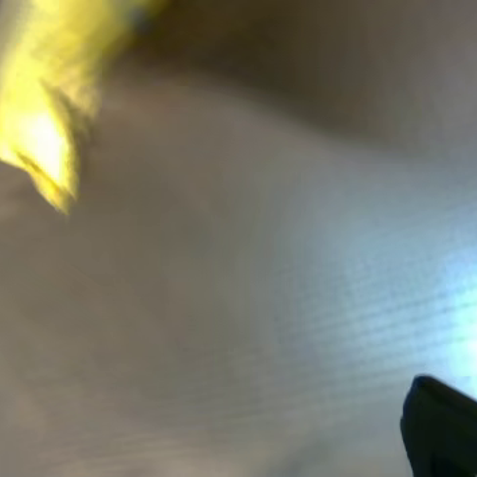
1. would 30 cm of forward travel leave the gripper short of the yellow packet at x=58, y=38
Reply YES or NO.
NO
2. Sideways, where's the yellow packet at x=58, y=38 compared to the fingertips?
That's 5.8 cm left.
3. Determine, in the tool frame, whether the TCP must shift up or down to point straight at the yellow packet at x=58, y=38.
The gripper should go up.
